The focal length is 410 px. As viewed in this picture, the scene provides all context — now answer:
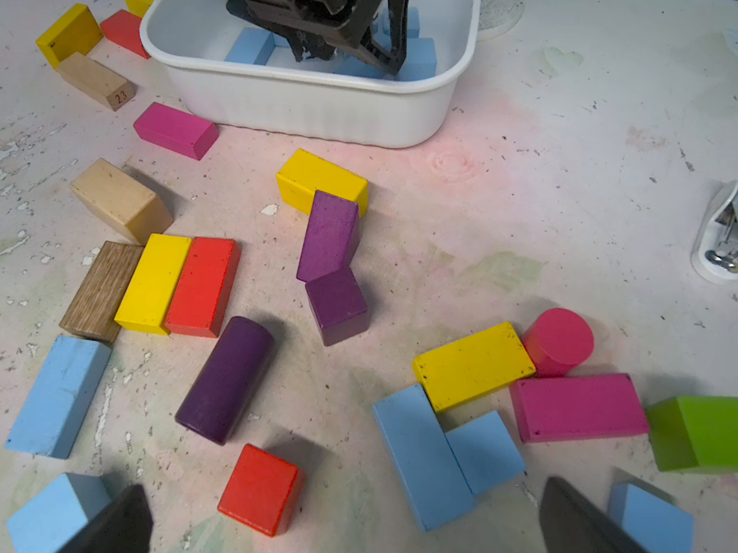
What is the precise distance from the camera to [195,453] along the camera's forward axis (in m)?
0.221

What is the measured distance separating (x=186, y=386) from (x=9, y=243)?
0.594 feet

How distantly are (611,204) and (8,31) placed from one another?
594 millimetres

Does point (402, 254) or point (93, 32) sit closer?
point (402, 254)

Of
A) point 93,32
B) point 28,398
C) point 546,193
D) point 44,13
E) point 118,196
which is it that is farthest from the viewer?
point 44,13

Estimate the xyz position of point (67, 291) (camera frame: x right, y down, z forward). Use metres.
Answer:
(-0.206, 0.010, 0.262)

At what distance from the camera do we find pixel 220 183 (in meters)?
0.306

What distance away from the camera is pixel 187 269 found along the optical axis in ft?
0.836

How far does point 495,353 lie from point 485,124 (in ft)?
0.616

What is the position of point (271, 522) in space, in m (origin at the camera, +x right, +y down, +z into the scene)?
(-0.045, 0.103, 0.183)

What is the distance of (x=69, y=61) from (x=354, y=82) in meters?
0.290

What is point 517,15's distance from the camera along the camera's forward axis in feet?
1.328

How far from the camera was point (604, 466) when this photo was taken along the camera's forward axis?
22.6 cm

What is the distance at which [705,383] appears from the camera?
24.9 centimetres

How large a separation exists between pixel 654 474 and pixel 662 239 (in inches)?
5.76

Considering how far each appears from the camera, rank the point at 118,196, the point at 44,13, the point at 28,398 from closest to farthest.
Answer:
the point at 28,398 < the point at 118,196 < the point at 44,13

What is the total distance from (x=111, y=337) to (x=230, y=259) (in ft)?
0.282

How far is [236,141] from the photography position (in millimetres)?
326

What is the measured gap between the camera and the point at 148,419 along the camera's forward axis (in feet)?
0.747

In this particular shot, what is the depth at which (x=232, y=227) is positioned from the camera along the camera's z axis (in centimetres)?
28.8

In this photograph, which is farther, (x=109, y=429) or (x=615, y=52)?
(x=615, y=52)

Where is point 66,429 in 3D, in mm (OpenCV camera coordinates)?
(-168, 79, 213)
